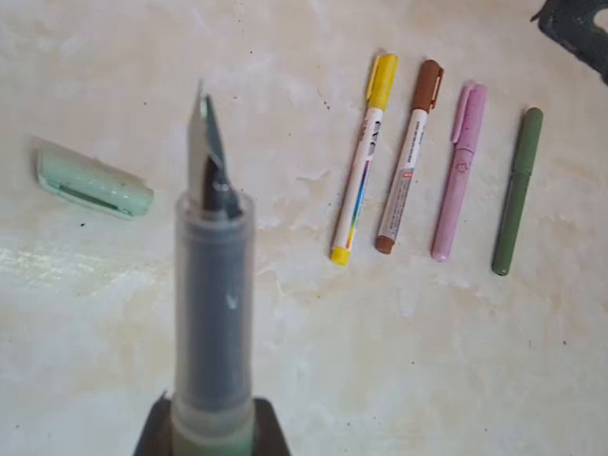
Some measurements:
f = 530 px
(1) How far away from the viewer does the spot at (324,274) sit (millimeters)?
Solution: 333 millimeters or so.
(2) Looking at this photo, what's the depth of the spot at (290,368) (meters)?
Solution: 0.314 meters, roughly.
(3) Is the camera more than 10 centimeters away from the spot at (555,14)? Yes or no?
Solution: yes
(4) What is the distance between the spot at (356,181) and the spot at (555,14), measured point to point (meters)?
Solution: The distance is about 0.176 meters.
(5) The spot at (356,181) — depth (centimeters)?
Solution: About 34.5 centimeters.
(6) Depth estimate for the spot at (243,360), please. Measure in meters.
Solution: 0.074 meters, roughly.
